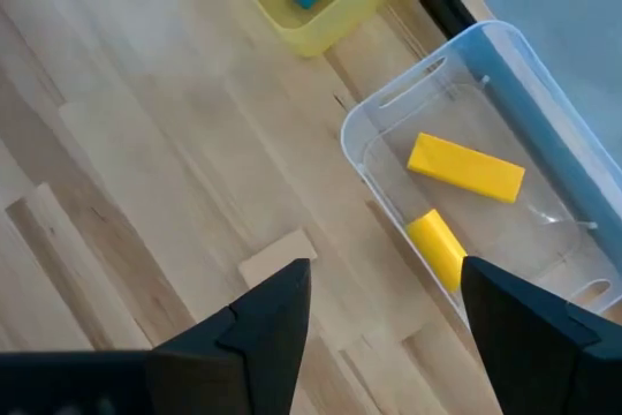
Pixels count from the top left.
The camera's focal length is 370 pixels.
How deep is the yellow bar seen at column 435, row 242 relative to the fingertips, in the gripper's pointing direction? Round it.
16 cm
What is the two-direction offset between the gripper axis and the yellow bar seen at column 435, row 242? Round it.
5 cm right / 7 cm down
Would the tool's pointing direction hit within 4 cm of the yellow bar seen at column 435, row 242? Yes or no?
no
